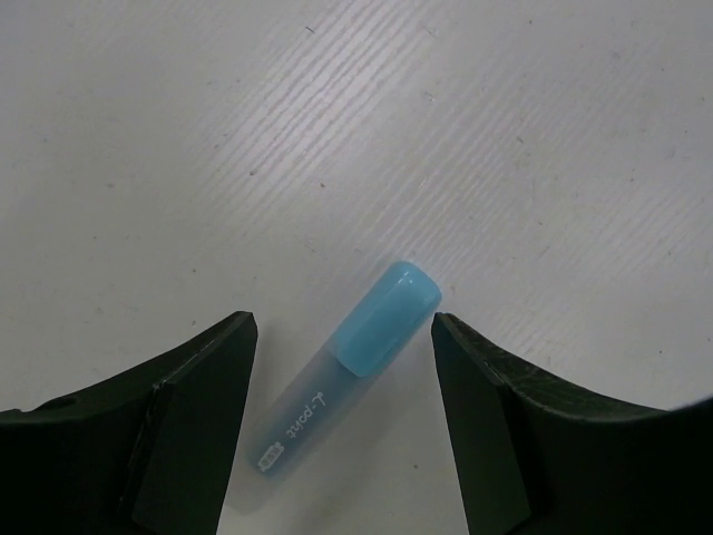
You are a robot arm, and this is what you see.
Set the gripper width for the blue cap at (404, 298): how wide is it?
Approximately 2.4 cm.

